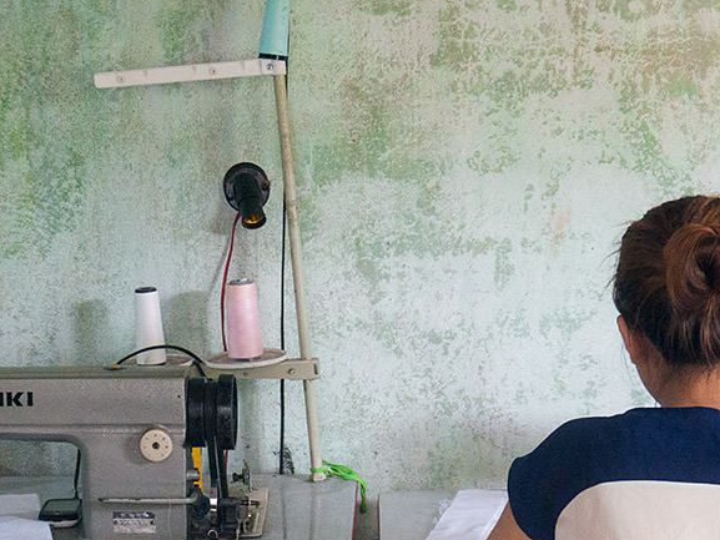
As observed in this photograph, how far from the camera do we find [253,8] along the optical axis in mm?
2658

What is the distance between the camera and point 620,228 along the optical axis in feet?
8.87

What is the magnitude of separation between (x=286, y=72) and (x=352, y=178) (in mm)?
268

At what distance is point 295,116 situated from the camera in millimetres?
2677

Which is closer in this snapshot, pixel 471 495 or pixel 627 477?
pixel 627 477

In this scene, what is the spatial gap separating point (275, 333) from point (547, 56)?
83cm

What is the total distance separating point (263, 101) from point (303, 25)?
0.18 metres

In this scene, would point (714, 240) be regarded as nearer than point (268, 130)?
Yes

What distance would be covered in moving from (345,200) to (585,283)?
0.55 meters

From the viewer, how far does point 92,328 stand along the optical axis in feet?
8.98

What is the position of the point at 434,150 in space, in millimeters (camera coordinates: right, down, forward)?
(158, -256, 2681)

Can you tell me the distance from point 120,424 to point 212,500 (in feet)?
0.74

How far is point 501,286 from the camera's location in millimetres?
2718

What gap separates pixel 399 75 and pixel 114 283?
77 centimetres

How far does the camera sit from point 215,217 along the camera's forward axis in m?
2.71

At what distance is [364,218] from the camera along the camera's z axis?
8.86ft

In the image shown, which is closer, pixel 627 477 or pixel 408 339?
pixel 627 477

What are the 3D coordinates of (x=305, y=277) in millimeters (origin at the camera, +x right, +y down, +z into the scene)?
(-121, 17, 2722)

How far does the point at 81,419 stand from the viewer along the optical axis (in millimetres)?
2152

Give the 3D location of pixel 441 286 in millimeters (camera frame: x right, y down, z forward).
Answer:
(175, 36, 2718)

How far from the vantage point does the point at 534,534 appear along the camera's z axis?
155 cm
